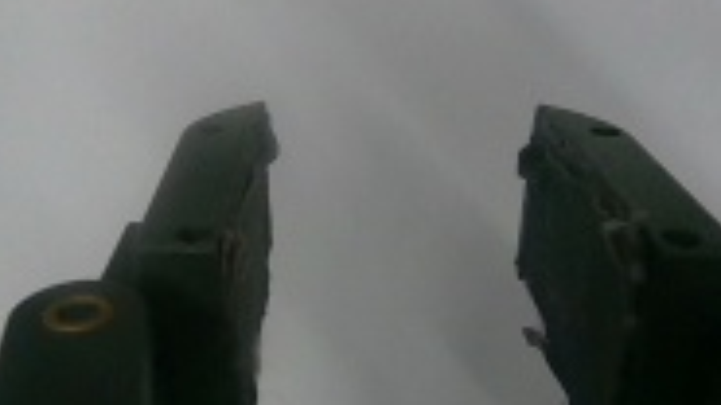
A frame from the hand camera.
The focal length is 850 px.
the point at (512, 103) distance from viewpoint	19.0 centimetres.
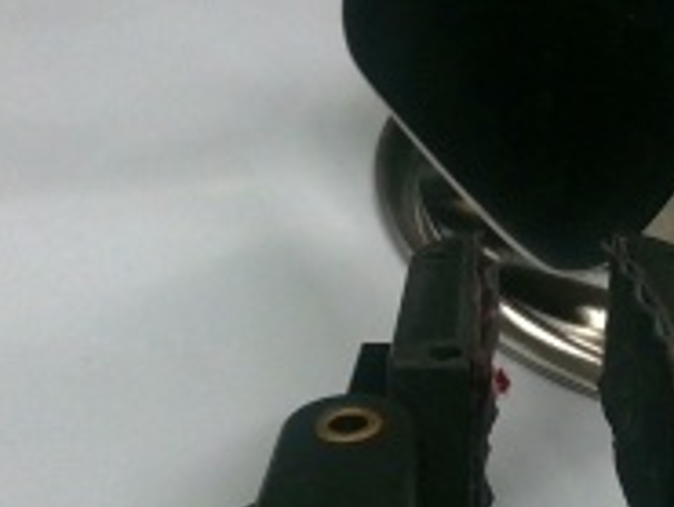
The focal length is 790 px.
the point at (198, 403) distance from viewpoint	15.2 centimetres.
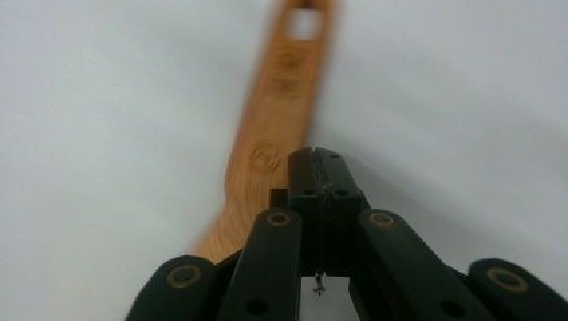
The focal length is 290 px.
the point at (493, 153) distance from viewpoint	12.3 centimetres.
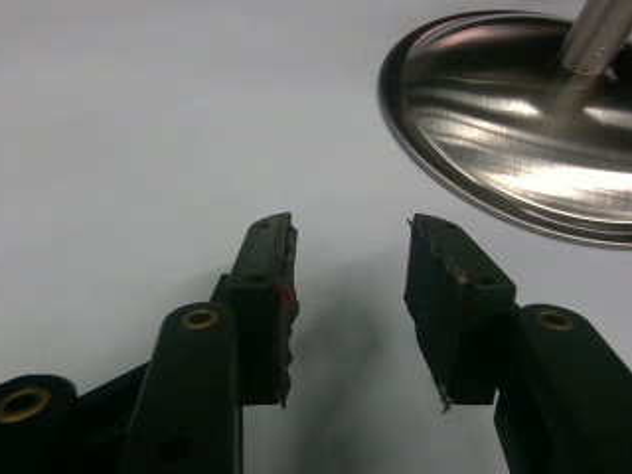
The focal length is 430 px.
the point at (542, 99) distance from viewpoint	16.8 centimetres.
